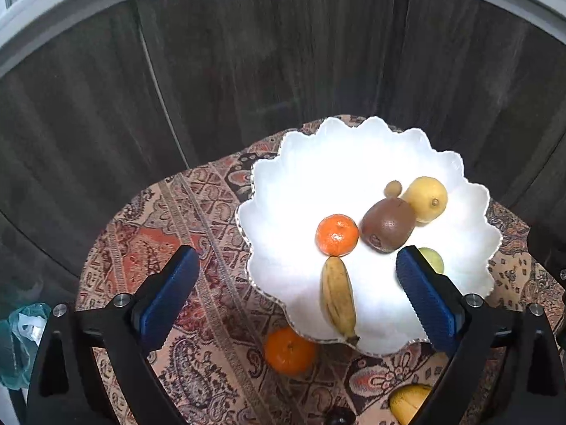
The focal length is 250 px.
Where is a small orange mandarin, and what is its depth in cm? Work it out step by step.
Location: (338, 232)
Endpoints: (315, 235), (358, 235)
Apparent span = 358 − 315 = 43 px
Physical span ≈ 4.6 cm
Distance = focal length × physical span / apparent span = 250 × 4.6 / 43 = 26.7 cm
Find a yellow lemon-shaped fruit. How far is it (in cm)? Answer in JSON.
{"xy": [427, 195], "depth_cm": 25.6}
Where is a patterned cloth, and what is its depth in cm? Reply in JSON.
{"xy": [210, 365], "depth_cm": 19.0}
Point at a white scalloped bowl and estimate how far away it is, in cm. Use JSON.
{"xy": [338, 169], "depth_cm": 32.8}
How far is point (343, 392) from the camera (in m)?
0.173
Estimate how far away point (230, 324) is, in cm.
22.3
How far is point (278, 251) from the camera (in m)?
0.252
